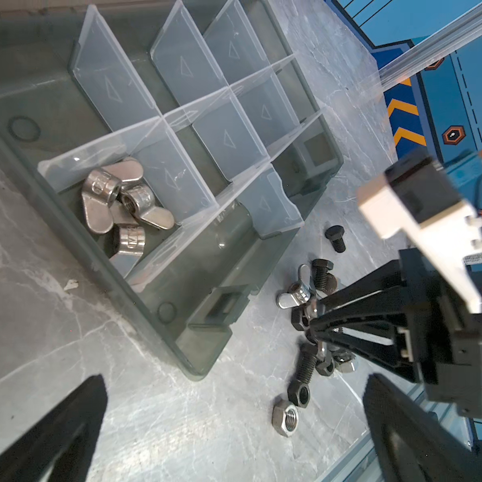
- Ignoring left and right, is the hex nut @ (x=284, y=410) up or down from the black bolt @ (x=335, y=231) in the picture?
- down
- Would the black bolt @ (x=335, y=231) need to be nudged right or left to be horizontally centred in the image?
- left
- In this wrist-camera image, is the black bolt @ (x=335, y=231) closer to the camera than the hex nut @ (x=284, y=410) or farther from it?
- farther
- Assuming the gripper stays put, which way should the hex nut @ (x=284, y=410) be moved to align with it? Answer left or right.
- left
